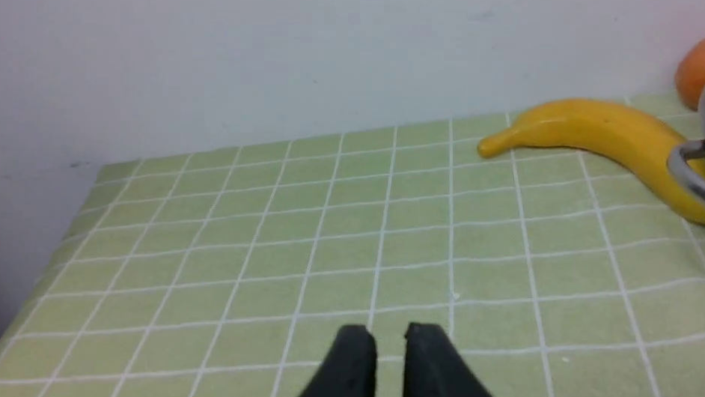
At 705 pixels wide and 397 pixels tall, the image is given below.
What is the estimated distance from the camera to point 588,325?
348 millimetres

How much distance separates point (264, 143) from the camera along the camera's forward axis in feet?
1.97

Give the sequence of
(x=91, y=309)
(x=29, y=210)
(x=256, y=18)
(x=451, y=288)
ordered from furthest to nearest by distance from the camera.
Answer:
(x=29, y=210), (x=256, y=18), (x=91, y=309), (x=451, y=288)

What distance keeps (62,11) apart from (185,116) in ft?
0.40

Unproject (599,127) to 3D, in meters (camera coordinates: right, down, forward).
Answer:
(0.170, -0.049, 0.460)

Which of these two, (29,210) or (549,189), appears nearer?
(549,189)

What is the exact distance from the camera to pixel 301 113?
0.58 meters

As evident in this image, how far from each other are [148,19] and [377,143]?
205 millimetres

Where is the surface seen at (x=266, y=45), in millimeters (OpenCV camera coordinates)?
(-69, -122, 545)

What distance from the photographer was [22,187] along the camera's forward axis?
65.2 cm

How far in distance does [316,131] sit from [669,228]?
300 millimetres

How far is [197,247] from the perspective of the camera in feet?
1.58

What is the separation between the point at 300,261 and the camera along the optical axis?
444 mm

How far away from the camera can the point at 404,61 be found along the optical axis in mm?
544

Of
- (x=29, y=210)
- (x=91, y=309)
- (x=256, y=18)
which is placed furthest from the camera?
(x=29, y=210)

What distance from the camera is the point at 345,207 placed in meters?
0.49

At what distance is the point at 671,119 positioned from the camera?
49.9 centimetres

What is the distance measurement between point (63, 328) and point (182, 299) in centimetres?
7.5

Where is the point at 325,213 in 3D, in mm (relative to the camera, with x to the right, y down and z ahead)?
(-19, 11, 487)

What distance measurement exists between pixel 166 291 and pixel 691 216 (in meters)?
0.33

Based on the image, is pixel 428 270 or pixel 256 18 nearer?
pixel 428 270

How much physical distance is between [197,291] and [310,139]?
0.20 metres

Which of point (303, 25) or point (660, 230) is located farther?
point (303, 25)
